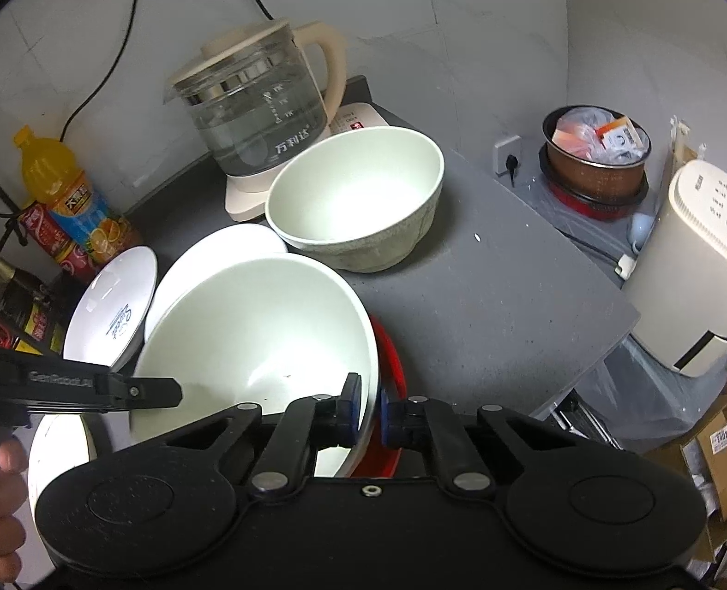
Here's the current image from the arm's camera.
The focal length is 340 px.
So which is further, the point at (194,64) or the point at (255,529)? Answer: The point at (194,64).
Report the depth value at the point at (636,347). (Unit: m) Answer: 0.391 meters.
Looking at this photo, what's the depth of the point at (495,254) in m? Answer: 0.271 meters.
